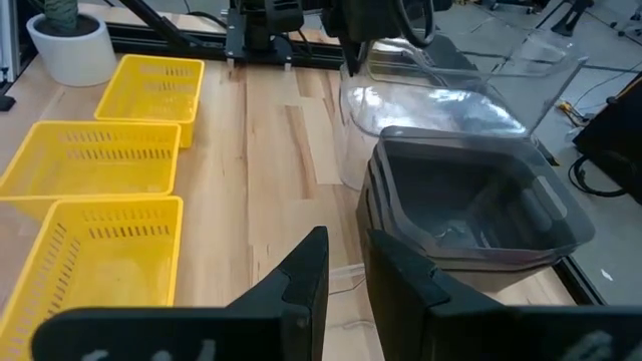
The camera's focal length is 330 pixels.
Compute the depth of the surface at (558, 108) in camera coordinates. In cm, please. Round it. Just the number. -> 252
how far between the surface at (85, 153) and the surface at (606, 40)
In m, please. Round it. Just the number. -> 5.08
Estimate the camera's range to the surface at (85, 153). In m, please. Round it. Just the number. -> 0.39
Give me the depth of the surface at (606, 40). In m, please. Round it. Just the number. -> 3.67
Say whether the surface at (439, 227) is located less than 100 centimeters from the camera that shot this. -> yes
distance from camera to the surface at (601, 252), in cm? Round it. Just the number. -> 158
